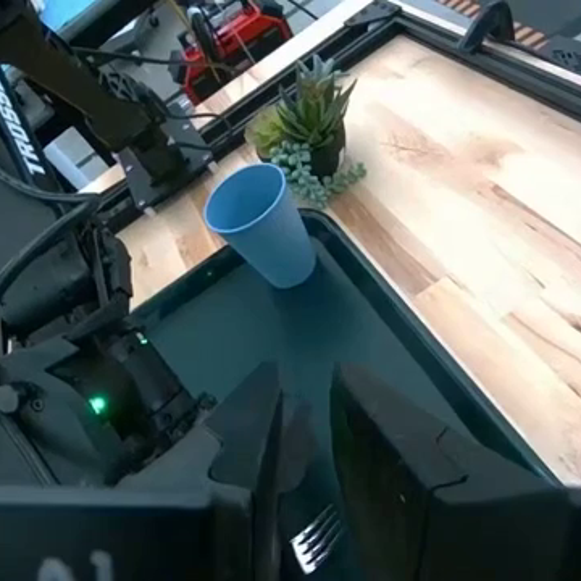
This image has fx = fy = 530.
Compute the depth of the blue cup in camera coordinates. Use mm. A rough figure will do. Digits only.
Answer:
475
What is the two-direction offset between the gripper axis and the fork (mm)? A rough figure will do.
Answer:
right 31, then down 243
What is the forward (approach-axis) distance from the jaw tips to the fork (mm)? A rough figure will do. Digits only.
Answer:
188
